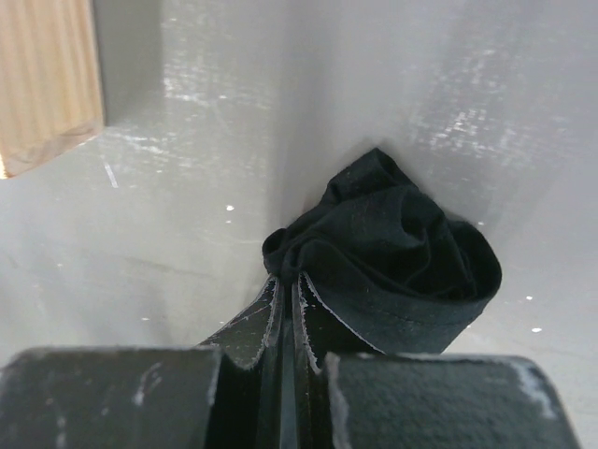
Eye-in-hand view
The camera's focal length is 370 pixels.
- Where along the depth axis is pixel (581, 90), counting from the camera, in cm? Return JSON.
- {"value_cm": 11.3}
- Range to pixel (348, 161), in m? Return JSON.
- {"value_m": 0.136}
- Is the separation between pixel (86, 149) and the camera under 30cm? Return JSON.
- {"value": true}
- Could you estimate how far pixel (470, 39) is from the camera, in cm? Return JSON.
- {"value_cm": 11.0}
